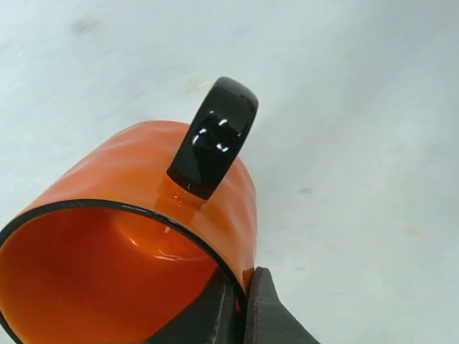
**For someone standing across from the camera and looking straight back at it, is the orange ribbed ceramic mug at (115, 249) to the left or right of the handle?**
Right

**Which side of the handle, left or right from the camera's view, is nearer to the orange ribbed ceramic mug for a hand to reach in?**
Left

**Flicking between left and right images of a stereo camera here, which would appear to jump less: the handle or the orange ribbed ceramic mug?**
The orange ribbed ceramic mug

